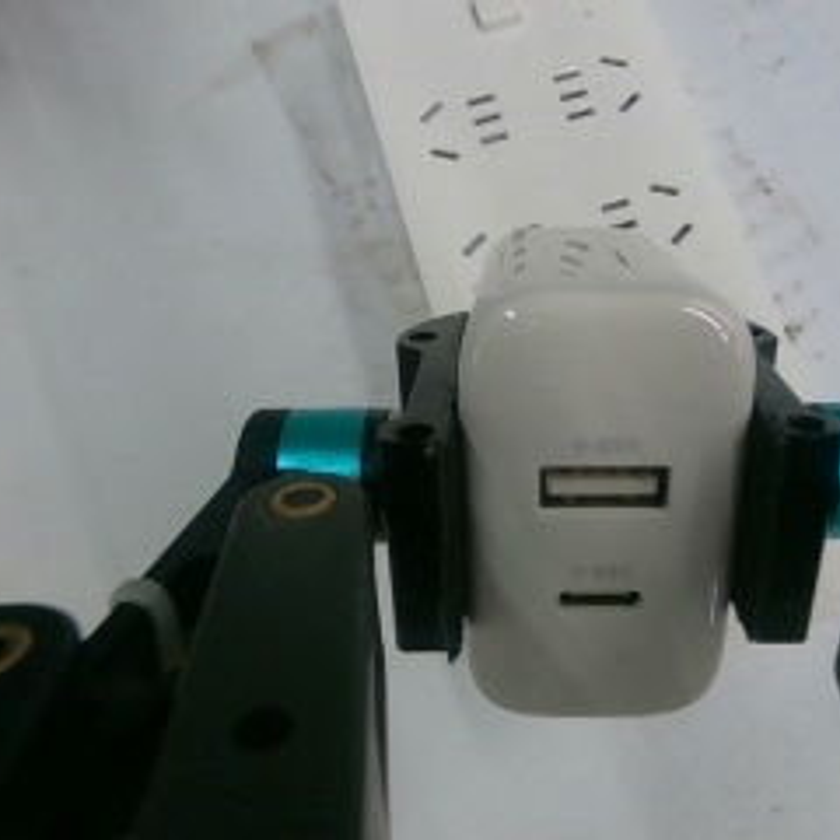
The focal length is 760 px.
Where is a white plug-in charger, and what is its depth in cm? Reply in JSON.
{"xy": [607, 351], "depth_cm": 8.3}
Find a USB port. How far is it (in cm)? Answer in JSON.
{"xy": [572, 484], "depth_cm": 8.9}
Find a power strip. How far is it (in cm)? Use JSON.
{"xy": [537, 124], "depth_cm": 20.9}
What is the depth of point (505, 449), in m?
0.088
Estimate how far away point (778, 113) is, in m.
0.243
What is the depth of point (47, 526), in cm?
21.5
